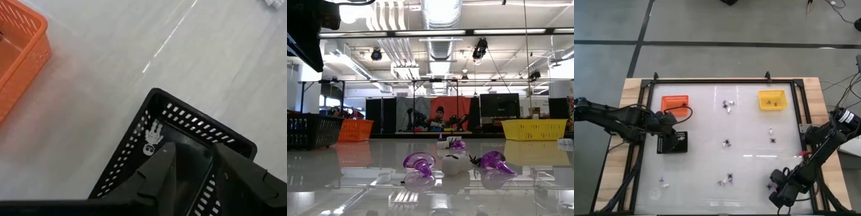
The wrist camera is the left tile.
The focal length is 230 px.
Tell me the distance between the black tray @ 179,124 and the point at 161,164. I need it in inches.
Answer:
6.5 inches
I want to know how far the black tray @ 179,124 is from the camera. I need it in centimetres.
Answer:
24.1 centimetres
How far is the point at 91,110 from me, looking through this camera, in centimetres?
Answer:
25.4 centimetres
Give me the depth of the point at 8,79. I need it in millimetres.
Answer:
198 millimetres
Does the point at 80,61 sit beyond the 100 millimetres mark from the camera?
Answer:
Yes
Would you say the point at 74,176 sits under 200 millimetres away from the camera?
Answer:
No
